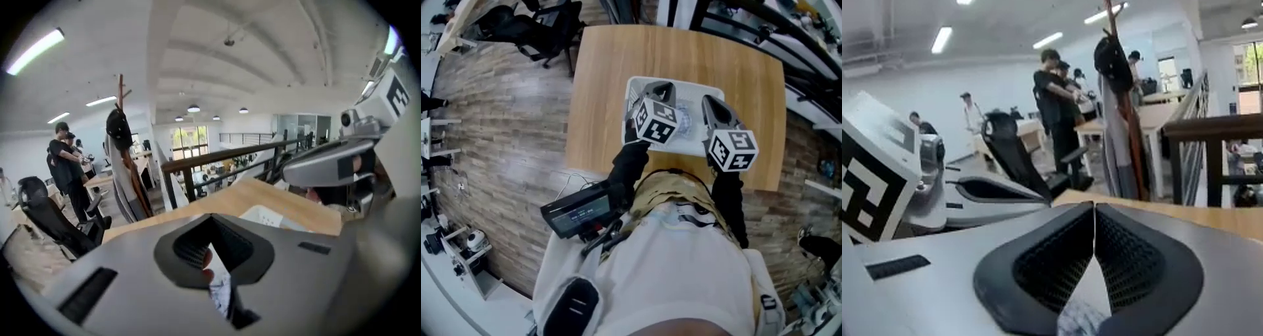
Let me know the depth of the spot at (x=1127, y=154).
Answer:
around 101.8 centimetres
How far does the camera sit from the spot at (x=1186, y=65)?
Answer:
around 312.3 centimetres
Say the depth of the spot at (x=960, y=110).
Answer:
around 442.9 centimetres
